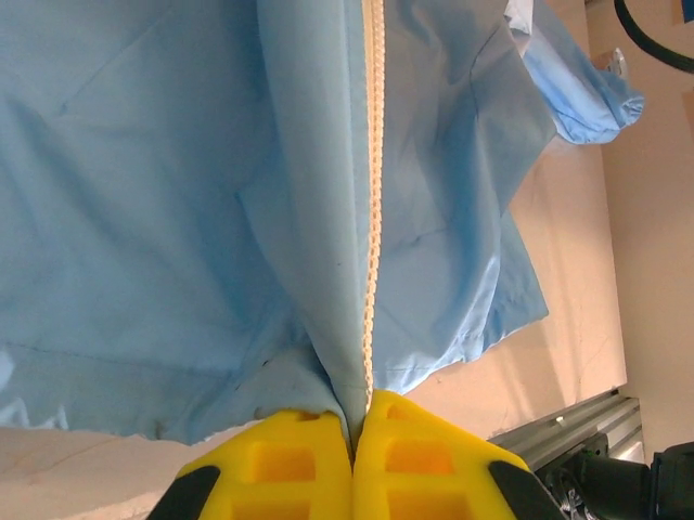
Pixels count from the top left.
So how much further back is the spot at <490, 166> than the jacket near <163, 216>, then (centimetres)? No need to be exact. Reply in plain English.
Estimated 14 cm.
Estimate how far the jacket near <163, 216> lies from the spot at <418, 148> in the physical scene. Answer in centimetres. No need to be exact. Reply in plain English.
My estimate is 19 cm.
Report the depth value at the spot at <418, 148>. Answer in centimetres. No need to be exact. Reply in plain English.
The depth is 30 cm.
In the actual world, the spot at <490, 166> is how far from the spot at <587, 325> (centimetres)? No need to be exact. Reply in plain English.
Roughly 35 cm in a straight line.
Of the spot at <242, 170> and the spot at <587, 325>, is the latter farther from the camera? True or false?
True.
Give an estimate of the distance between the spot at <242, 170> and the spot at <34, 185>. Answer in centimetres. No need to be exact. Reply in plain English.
About 8 cm.
